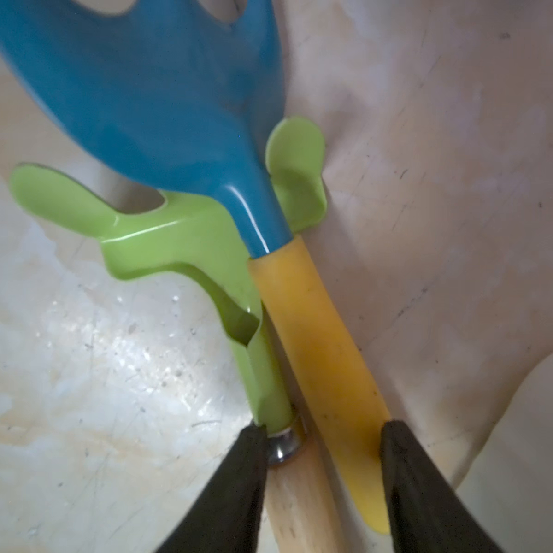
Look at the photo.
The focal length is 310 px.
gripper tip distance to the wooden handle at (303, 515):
25 mm
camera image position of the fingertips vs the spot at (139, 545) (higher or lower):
higher
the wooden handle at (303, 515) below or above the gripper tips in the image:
below
